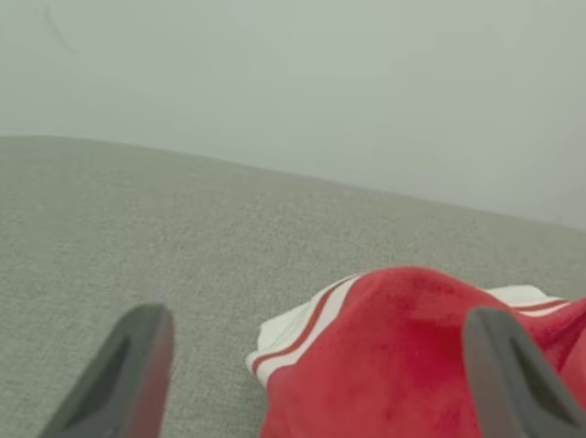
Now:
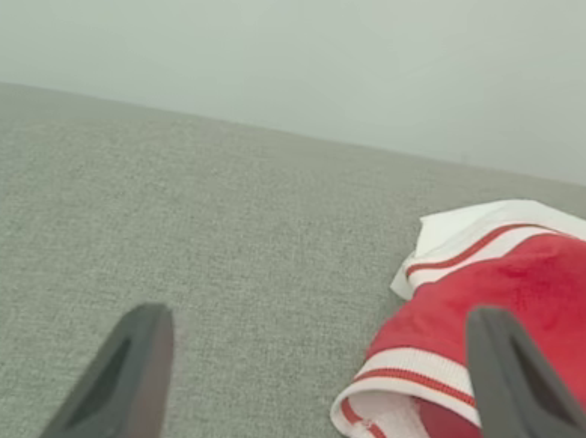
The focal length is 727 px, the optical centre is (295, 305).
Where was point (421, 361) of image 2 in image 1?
hidden
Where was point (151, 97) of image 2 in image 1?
[268, 160]
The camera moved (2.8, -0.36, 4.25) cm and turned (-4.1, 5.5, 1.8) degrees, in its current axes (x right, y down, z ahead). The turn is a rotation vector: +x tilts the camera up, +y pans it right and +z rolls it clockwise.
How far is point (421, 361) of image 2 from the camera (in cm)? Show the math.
In image 1: hidden, so can't triangulate
Depth by eye ≈ 21.1 cm
